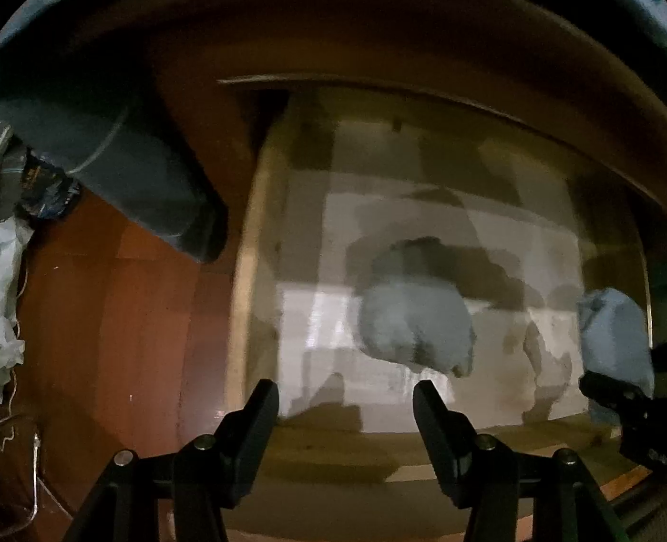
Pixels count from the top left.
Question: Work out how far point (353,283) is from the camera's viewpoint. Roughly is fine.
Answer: Looks like 22 cm.

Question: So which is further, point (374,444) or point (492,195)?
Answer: Point (492,195) sits farther back.

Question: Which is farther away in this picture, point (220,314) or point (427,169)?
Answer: Point (220,314) lies farther out.

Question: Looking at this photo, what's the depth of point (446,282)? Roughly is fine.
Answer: Depth: 22 cm.

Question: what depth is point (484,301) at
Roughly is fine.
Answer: 22 cm from the camera.

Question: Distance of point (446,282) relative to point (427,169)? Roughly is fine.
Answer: It's about 11 cm.

